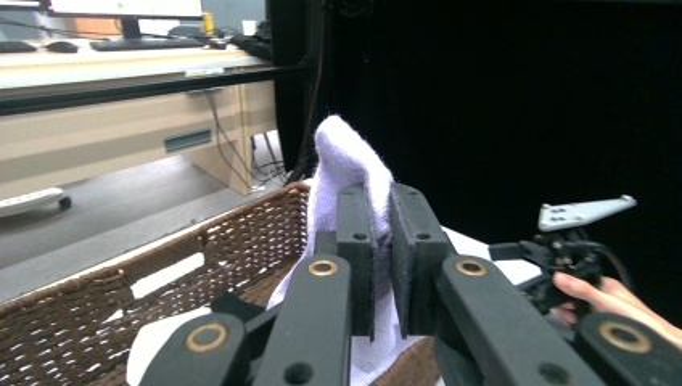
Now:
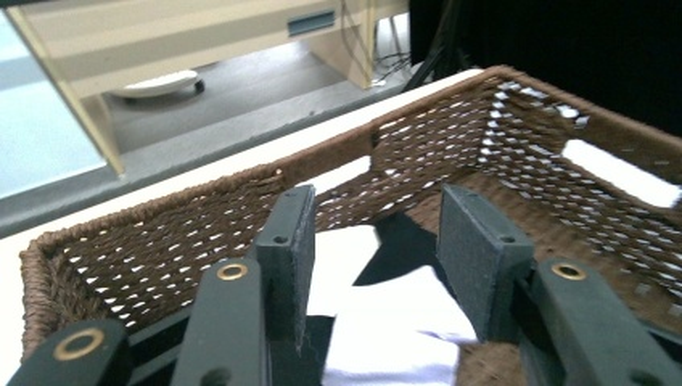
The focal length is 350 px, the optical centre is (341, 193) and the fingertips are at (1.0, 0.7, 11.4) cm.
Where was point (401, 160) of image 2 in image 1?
[230, 253]
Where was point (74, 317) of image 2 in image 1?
out of view
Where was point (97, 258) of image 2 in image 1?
out of view
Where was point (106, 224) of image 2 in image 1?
out of view
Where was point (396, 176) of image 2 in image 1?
[228, 266]
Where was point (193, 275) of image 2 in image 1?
[35, 373]
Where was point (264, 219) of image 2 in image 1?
[108, 312]
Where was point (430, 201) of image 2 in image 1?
[262, 283]
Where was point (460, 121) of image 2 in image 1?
[276, 220]
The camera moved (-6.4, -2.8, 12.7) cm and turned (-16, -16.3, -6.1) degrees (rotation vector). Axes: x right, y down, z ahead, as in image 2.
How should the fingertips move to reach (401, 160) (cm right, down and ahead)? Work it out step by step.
Match in image 1: (230, 253)
Lens distortion: small
Without the rotation = (230, 253) rotated by (16, 16.3, 6.1) degrees = (333, 147)
Parallax in x = 333 - 401 = -68 px
Pixels from centre = 333 - 341 = -8 px
Depth = (focal length * move right - pixels from centre * move ahead) / parallax = (350 * (-6.4) - (-8) * 12.7) / (-68) = (-2240 - (-101.6)) / (-68) = -2138.4 / (-68) = 31.4 cm
Right of the camera = (x - centre x) * depth / focal length = (401 - 341) * 31.4 / 350 = 5.4 cm
Down from the camera = (y - centre y) * depth / focal length = (160 - 193) * 31.4 / 350 = -3.0 cm
Offset = (right, down, depth) - fingertips = (5.4, -3.0, 31.4) - (1.0, 0.7, 11.4) = (4.4, -3.7, 20.0) cm
If I closed now, would that point be between the fingertips? no
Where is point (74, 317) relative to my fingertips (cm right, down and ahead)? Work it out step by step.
Match in image 1: out of view, so can't triangulate
Depth ~ 18.8 cm
Right of the camera ~ -14.5 cm
Down from the camera ~ 6.8 cm
Offset = (right, down, depth) - fingertips = (-14.5, 6.8, 18.8) - (1.0, 0.7, 11.4) = (-15.5, 6.1, 7.4) cm
If I closed now, would that point be between the fingertips? no
